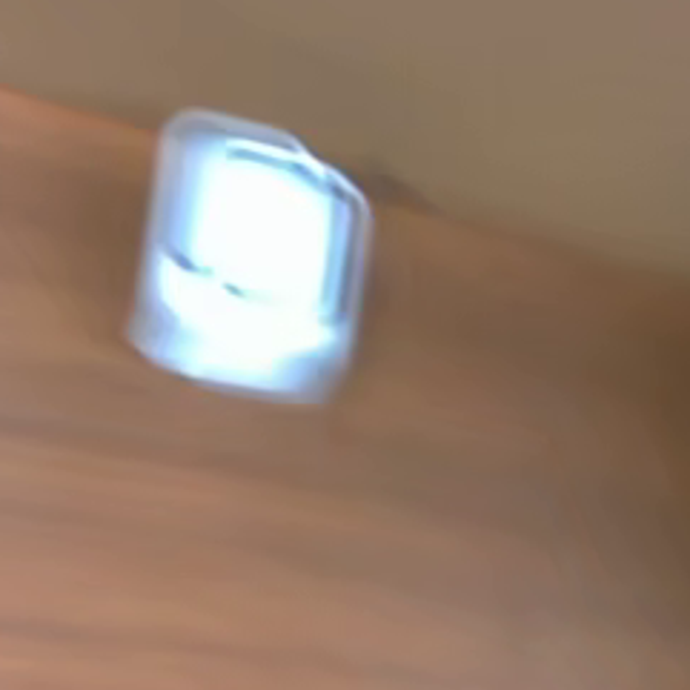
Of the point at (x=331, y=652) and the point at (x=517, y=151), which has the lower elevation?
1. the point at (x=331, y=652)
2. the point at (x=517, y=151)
1.
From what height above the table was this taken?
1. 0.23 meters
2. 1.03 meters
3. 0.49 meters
3.
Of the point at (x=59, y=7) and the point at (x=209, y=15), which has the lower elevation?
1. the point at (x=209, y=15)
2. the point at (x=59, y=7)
2.
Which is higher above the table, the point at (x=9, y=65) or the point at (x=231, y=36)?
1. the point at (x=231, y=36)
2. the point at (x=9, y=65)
1.
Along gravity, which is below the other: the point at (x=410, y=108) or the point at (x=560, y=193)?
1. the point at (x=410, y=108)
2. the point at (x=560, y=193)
2.
